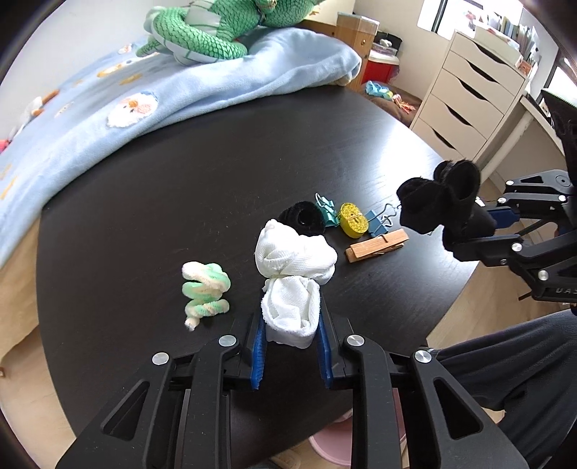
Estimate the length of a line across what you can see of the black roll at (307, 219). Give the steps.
Actual size: about 3.4 cm
Opposite edges: (288, 207), (324, 230)
Apparent size = sqrt((324 - 288)^2 + (230 - 207)^2) = 43 px
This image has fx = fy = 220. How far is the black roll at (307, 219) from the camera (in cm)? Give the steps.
Depth = focal length * actual size / apparent size = 220 * 3.4 / 43 = 17.4 cm
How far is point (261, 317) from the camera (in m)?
0.09
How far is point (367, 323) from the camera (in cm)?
15.5
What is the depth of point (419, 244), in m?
0.19
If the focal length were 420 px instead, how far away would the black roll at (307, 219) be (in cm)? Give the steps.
Depth = focal length * actual size / apparent size = 420 * 3.4 / 43 = 33.2 cm
